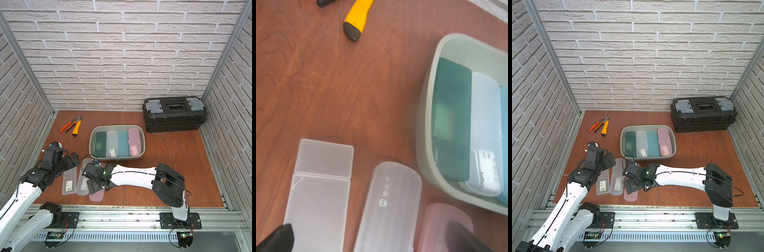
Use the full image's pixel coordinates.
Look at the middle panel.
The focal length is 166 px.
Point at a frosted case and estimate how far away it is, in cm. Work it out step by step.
Position in the image: (389, 207)
Edges: (361, 218), (415, 231)
Size in pixels = sqrt((415 - 361)^2 + (231 - 218)^2) = 56 px
Physical size: about 7.8 cm
Depth = focal length * physical size / size in pixels = 166 * 7.8 / 56 = 23.1 cm
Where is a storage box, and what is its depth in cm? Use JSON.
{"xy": [425, 116], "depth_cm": 22.5}
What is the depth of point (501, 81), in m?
0.34
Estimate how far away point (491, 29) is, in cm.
41.3
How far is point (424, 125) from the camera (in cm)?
22.5
